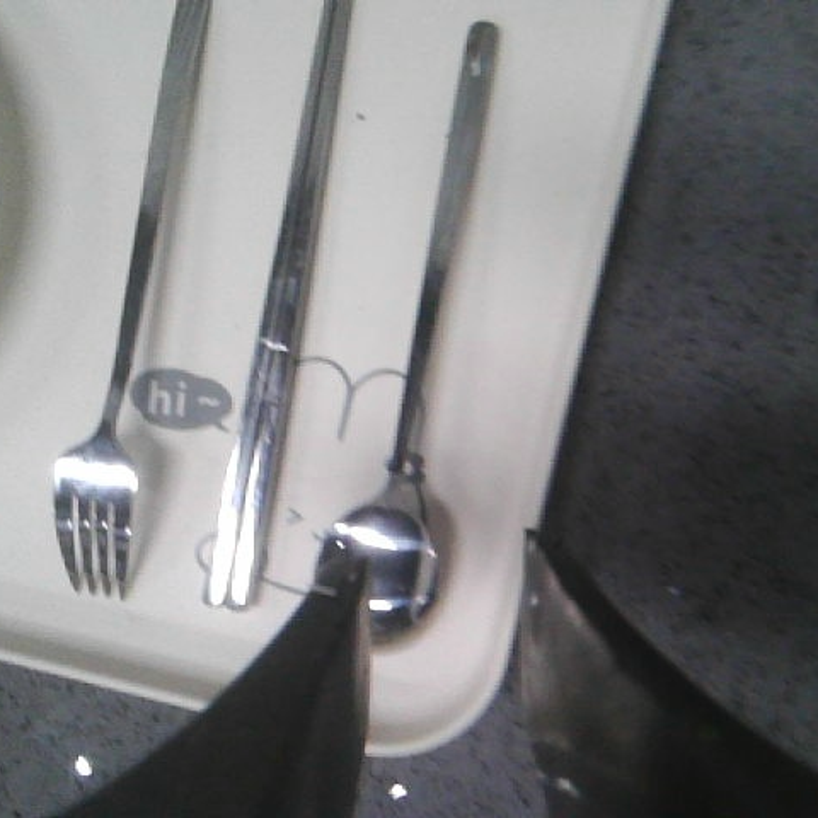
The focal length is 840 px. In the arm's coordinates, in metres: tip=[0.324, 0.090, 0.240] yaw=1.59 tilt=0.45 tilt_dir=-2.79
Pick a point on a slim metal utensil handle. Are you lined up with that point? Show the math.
Slim metal utensil handle: at (184, 38)
Going straight down, the gripper lands at: (520, 529)
Error right in the image ≈ -0.095 m
Error up in the image ≈ 0.148 m
Image right, in the arm's axes = (cos(yaw), sin(yaw)) = (cos(1.59), sin(1.59)) = (-0.019, 1.000)
Image up, in the arm's axes = (-sin(yaw), cos(yaw)) = (-1.000, -0.019)
Move = error right * image right + error up * image up = -0.095 * (-0.019, 1.000) + 0.148 * (-1.000, -0.019) = (-0.146, -0.098) m
Goal = tip + move = (0.324, 0.090) + (-0.146, -0.098) = (0.178, -0.008) m
Distance to move = sqrt((-0.146)^2 + (-0.098)^2) = 0.176 m
Lined up (within 0.02 m)? 0.176 >= 0.02, so no
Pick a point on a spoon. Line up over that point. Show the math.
Spoon: at (384, 529)
Going straight down, the gripper lands at: (520, 529)
Error right in the image ≈ -0.040 m
Error up in the image ≈ 0.001 m
Image right, in the arm's axes = (cos(yaw), sin(yaw)) = (cos(1.59), sin(1.59)) = (-0.019, 1.000)
Image up, in the arm's axes = (-sin(yaw), cos(yaw)) = (-1.000, -0.019)
Move = error right * image right + error up * image up = -0.040 * (-0.019, 1.000) + 0.001 * (-1.000, -0.019) = (0.000, -0.040) m
Goal = tip + move = (0.324, 0.090) + (0.000, -0.040) = (0.324, 0.050) m
Distance to move = sqrt(0.000^2 + (-0.040)^2) = 0.040 m
Already lined up (within 0.02 m)? 0.040 >= 0.02, so no
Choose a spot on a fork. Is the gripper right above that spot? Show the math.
Fork: at (96, 481)
Going straight down, the gripper lands at: (520, 529)
Error right in the image ≈ -0.121 m
Error up in the image ≈ 0.016 m
Image right, in the arm's axes = (cos(yaw), sin(yaw)) = (cos(1.59), sin(1.59)) = (-0.019, 1.000)
Image up, in the arm's axes = (-sin(yaw), cos(yaw)) = (-1.000, -0.019)
Move = error right * image right + error up * image up = -0.121 * (-0.019, 1.000) + 0.016 * (-1.000, -0.019) = (-0.014, -0.121) m
Goal = tip + move = (0.324, 0.090) + (-0.014, -0.121) = (0.310, -0.031) m
Distance to move = sqrt((-0.014)^2 + (-0.121)^2) = 0.122 m
Lined up (within 0.02 m)? 0.122 >= 0.02, so no
